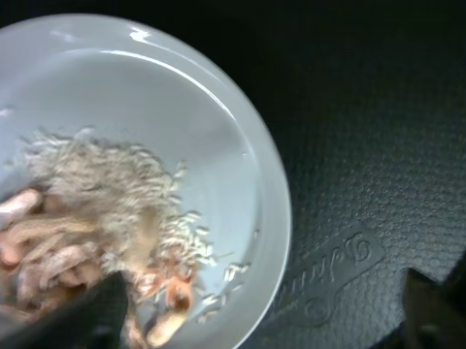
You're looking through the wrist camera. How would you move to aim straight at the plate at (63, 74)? The move is 0.102 metres to the left and 0.049 metres up.
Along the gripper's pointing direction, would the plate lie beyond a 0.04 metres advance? Yes
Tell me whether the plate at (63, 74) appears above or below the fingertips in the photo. The plate at (63, 74) appears above the fingertips in the photo.
